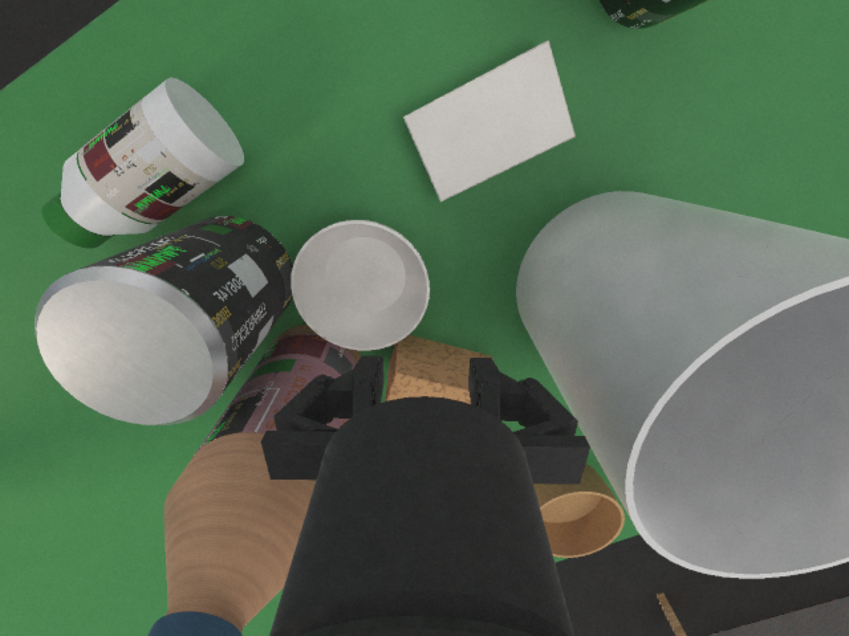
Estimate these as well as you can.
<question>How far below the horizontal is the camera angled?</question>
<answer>Around 65°</answer>
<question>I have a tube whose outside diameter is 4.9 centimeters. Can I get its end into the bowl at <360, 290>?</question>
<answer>Yep</answer>
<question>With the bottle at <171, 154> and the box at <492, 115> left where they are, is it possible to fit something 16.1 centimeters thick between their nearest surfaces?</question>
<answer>Nope</answer>
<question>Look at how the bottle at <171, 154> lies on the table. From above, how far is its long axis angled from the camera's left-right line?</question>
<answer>Around 31°</answer>
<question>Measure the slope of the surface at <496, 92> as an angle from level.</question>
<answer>Around 0°</answer>
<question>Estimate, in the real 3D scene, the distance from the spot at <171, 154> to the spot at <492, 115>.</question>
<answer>Around 15.8 centimeters</answer>
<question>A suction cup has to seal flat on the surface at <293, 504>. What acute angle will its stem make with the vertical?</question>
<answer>Around 59°</answer>
